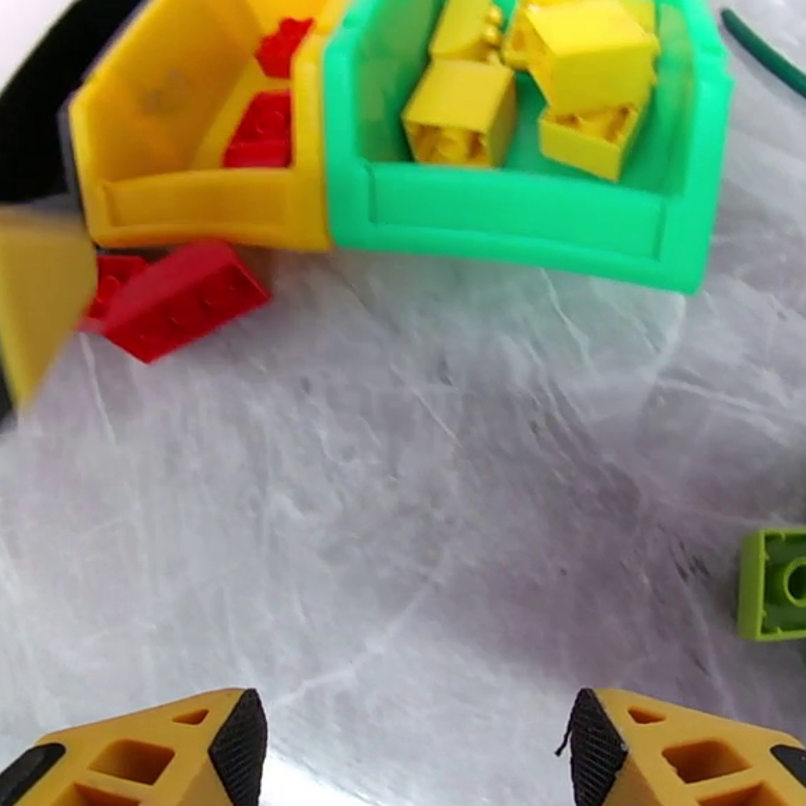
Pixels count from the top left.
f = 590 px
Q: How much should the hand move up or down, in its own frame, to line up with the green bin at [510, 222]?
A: 6.3 centimeters up.
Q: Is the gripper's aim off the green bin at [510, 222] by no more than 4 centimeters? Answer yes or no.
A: No.
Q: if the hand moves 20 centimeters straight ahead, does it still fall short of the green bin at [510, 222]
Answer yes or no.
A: No.
